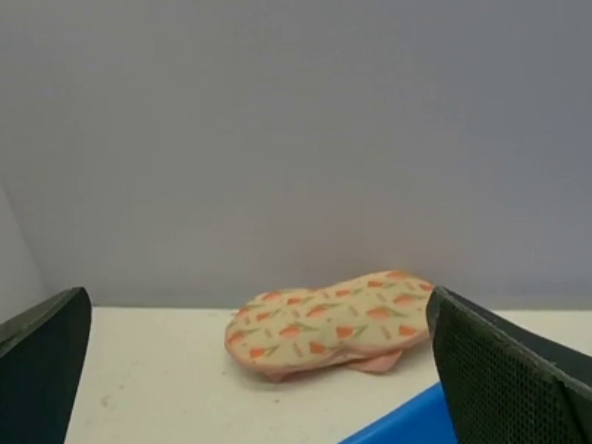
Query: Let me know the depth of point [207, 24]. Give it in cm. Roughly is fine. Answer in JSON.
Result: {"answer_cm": 81}
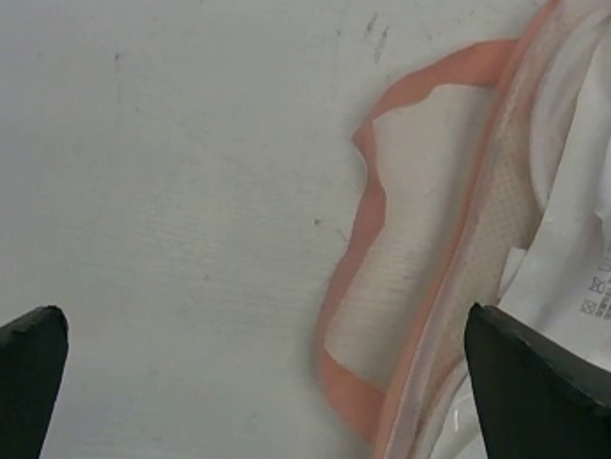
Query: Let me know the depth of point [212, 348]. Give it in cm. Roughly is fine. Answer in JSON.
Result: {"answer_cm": 30}
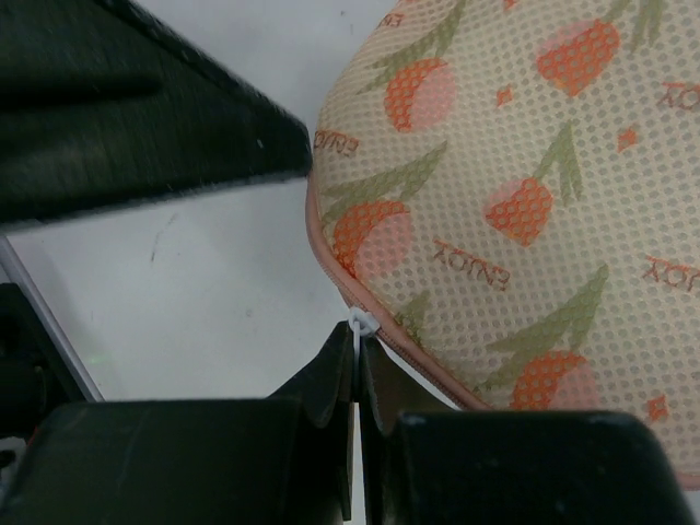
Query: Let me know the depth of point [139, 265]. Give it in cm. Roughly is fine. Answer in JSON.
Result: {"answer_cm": 32}
